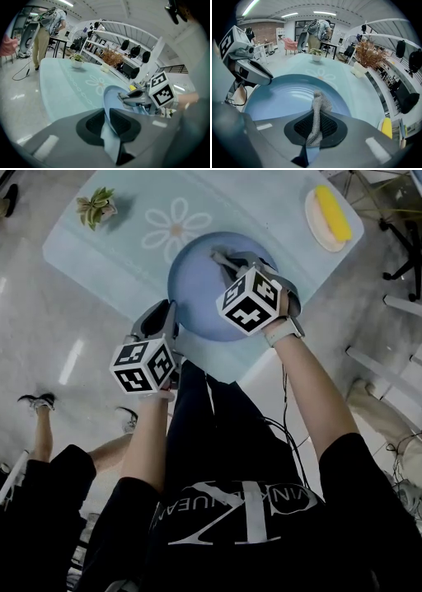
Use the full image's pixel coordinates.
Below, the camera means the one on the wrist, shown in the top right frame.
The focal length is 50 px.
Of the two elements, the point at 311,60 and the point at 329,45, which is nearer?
the point at 311,60

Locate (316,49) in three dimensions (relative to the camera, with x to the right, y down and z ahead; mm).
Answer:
(-1, -203, 248)

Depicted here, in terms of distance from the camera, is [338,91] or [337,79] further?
[337,79]

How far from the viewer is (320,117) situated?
0.088 meters

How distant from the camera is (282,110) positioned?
0.331 ft

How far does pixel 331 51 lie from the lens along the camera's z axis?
3.534 metres

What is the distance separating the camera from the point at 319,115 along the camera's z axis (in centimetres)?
9.0

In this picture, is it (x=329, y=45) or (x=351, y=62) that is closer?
(x=329, y=45)

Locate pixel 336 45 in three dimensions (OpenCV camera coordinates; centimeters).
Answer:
(53.2, -104.3, 106.7)

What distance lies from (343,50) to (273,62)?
15.996 feet

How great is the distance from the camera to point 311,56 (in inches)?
14.05

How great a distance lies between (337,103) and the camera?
0.115m

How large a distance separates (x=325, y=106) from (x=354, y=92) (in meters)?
0.155

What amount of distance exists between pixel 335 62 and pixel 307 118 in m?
0.386

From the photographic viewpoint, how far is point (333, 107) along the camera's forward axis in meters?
0.116

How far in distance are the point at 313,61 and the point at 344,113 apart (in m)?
0.304

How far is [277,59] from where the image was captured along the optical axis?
1807 mm
